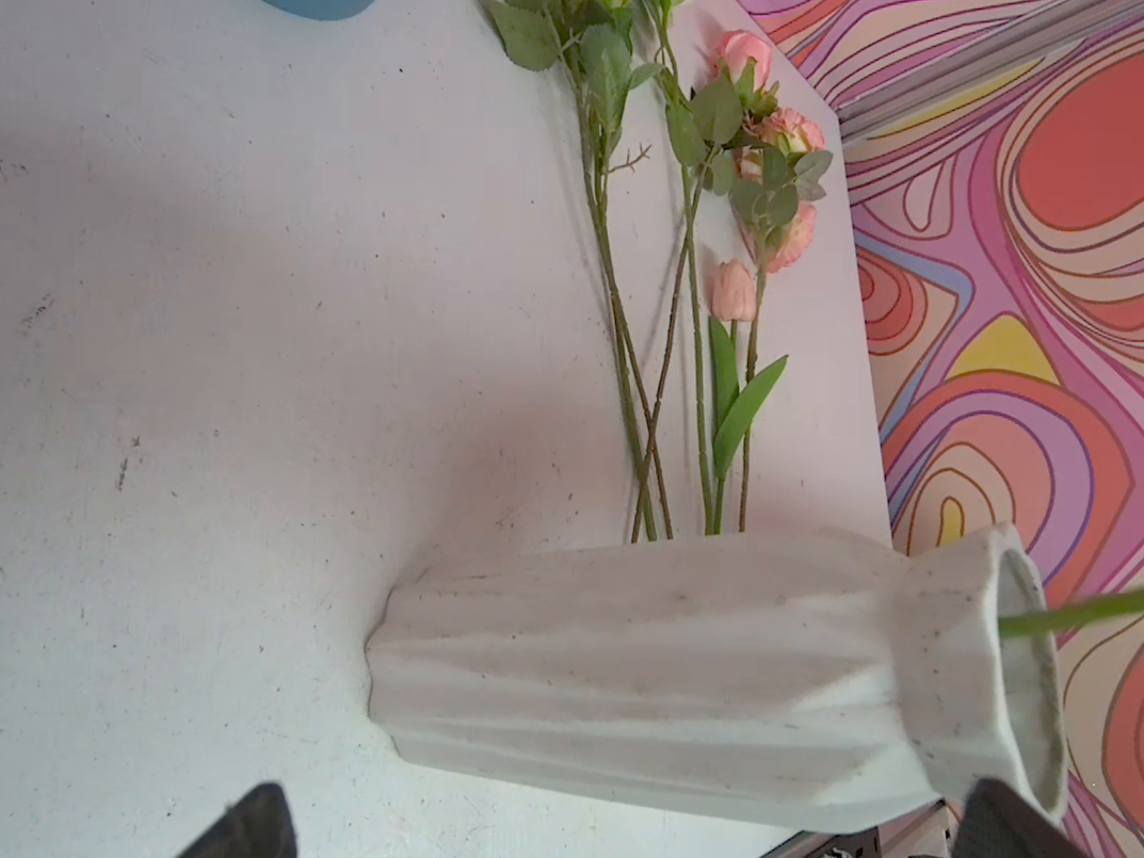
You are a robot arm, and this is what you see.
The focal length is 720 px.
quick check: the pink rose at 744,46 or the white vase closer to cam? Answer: white vase
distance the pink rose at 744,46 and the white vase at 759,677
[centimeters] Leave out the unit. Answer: 58.9
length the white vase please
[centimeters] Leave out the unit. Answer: 23.9
